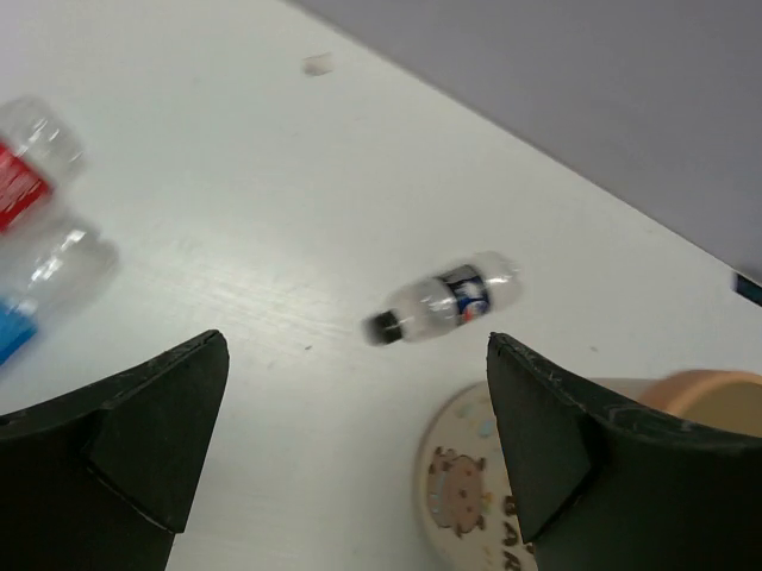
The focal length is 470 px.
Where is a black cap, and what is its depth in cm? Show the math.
Location: (385, 330)
Edges: (379, 315), (388, 343)
Apparent size = sqrt((388 - 379)^2 + (343 - 315)^2) = 29 px
Physical size: about 2.8 cm
Depth = focal length * physical size / apparent size = 470 * 2.8 / 29 = 45.4 cm
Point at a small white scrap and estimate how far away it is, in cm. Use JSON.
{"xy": [316, 66], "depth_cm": 47.6}
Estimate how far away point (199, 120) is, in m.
0.42
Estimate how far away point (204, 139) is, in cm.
42.3
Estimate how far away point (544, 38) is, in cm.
43.6
